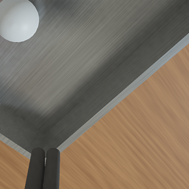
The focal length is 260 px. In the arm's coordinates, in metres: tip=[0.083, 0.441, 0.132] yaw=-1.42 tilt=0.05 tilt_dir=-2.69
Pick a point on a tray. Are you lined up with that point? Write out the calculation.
Tray: at (68, 49)
Going straight down, the gripper lands at: (55, 52)
Gap right in the image: about 0.014 m
Gap up in the image: about 0.004 m
Image right, in the arm's axes = (cos(yaw), sin(yaw)) = (cos(-1.42), sin(-1.42)) = (0.150, -0.989)
Image up, in the arm's axes = (-sin(yaw), cos(yaw)) = (0.989, 0.150)
Move = gap right * image right + gap up * image up = 0.014 * (0.150, -0.989) + 0.004 * (0.989, 0.150) = (0.006, -0.013) m
Goal = tip + move = (0.083, 0.441) + (0.006, -0.013) = (0.089, 0.428) m
Length of the move = sqrt(0.006^2 + (-0.013)^2) = 0.014 m
Lined up (within 0.02 m)? 0.014 < 0.02, so yes
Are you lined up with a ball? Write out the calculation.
Ball: at (16, 19)
Going straight down, the gripper lands at: (55, 52)
Gap right in the image: about -0.031 m
Gap up in the image: about 0.043 m
Image right, in the arm's axes = (cos(yaw), sin(yaw)) = (cos(-1.42), sin(-1.42)) = (0.150, -0.989)
Image up, in the arm's axes = (-sin(yaw), cos(yaw)) = (0.989, 0.150)
Move = gap right * image right + gap up * image up = -0.031 * (0.150, -0.989) + 0.043 * (0.989, 0.150) = (0.038, 0.037) m
Goal = tip + move = (0.083, 0.441) + (0.038, 0.037) = (0.121, 0.478) m
Length of the move = sqrt(0.038^2 + 0.037^2) = 0.053 m
Lined up (within 0.02 m)? 0.053 >= 0.02, so no
